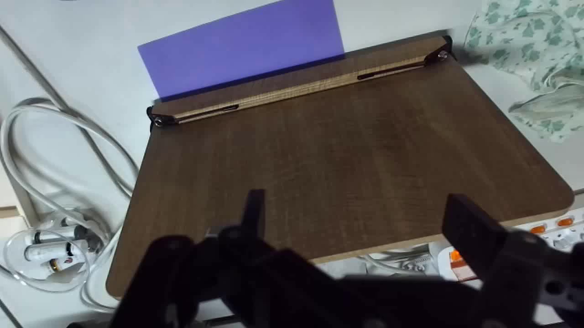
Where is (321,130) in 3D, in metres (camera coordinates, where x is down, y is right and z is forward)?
(-0.039, 0.031, 0.378)

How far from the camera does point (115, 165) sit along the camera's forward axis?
20.11 inches

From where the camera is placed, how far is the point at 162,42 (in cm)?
44.0

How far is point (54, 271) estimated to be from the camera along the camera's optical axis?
1.750 feet

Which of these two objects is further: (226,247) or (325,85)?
(325,85)

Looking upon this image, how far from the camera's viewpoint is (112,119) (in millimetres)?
481

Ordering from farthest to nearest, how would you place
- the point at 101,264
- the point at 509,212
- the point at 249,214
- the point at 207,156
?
the point at 101,264 > the point at 207,156 > the point at 509,212 > the point at 249,214

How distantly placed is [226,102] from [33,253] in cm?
37.8

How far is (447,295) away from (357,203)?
0.21m

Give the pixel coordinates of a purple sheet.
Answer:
(242,50)

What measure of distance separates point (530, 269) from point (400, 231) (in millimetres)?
185

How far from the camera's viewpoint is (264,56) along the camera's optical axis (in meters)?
0.45

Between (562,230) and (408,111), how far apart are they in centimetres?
37.6

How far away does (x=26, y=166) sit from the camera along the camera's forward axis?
50.5cm

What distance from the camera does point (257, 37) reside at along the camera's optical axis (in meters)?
0.44

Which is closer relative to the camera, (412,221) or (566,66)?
(412,221)

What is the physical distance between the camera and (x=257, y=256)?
0.322 ft

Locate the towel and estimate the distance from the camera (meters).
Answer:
(524,45), 0.442 meters

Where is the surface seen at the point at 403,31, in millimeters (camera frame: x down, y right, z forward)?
(-177, 144, 441)
